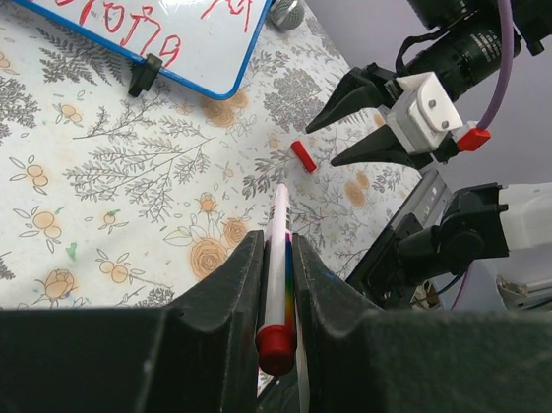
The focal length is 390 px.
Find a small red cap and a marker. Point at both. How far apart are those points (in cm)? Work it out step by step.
Small red cap: pixel (299, 148), depth ≈ 46.7 cm
Marker: pixel (275, 340), depth ≈ 9.1 cm
Difference across the image ≈ 9.4 cm
Depth difference = 46.7 - 9.1 = 37.6 cm
Total distance = sqrt(difference across the image^2 + depth difference^2) = sqrt(9.4^2 + 37.6^2) = 38.8 cm
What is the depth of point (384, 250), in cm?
50.1
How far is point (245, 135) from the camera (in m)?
0.426
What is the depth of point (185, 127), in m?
0.372
